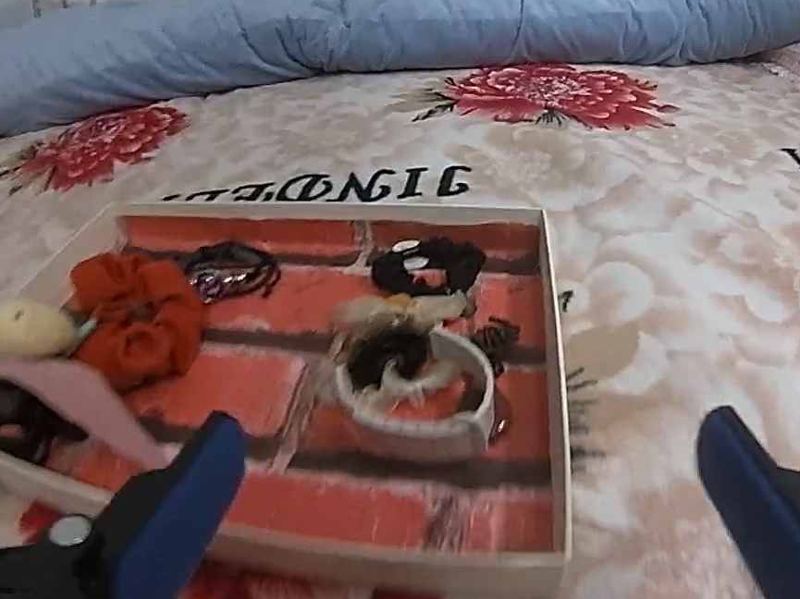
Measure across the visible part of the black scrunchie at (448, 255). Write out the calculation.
Real span ≈ 6.8 cm
Opposite edges: (371, 269), (483, 263)
Apparent span = √((483 - 371)² + (269 - 263)²) = 112 px
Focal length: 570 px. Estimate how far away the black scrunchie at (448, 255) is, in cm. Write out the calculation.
Depth = focal length · real span / apparent span = 570 · 6.8 / 112 = 34.6 cm
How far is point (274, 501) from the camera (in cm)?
21.7
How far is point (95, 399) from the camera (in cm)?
21.9
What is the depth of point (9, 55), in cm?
68.9
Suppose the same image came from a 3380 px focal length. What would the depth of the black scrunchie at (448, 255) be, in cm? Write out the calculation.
Depth = focal length · real span / apparent span = 3380 · 6.8 / 112 = 205.2 cm
